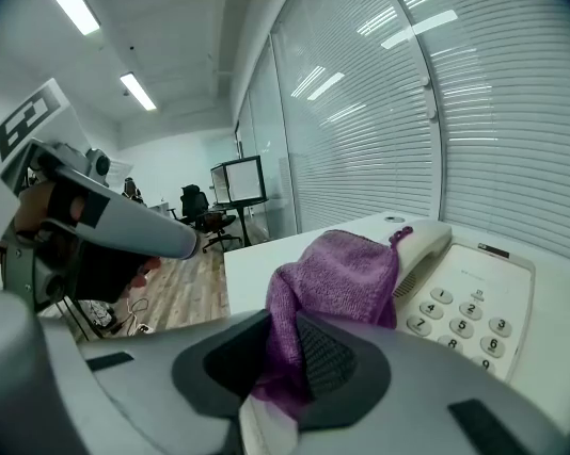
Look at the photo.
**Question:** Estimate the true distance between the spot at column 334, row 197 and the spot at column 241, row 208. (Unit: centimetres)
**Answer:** 145 centimetres.

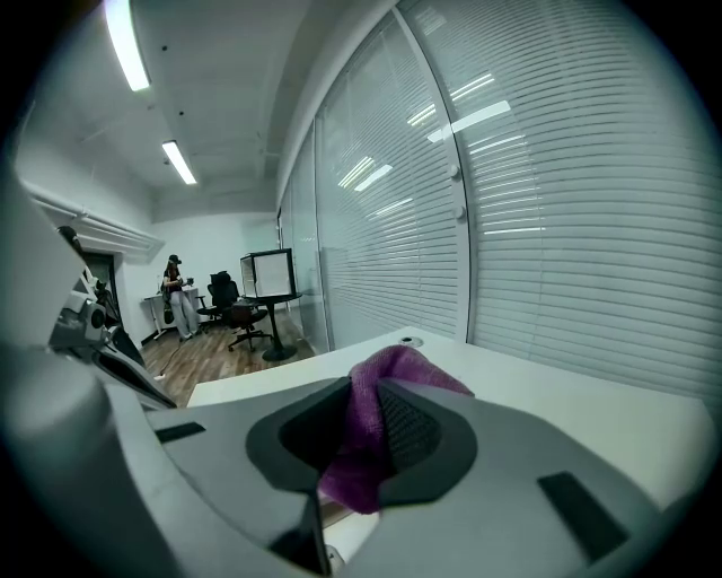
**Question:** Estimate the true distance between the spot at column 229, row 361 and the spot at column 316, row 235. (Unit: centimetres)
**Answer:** 193 centimetres.

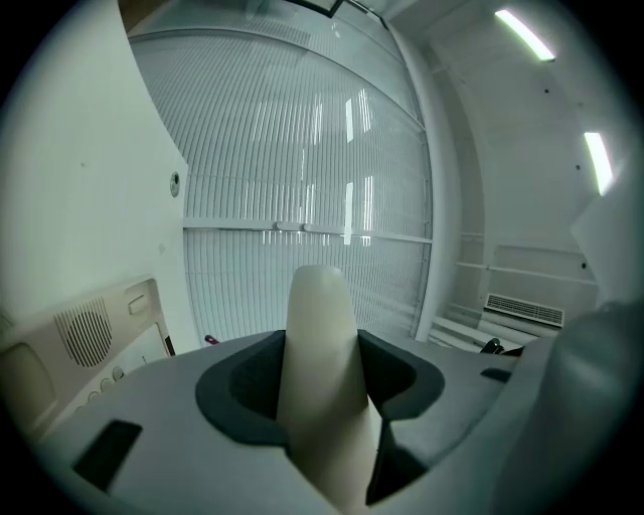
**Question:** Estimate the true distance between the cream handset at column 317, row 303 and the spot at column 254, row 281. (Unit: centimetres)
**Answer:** 51 centimetres.

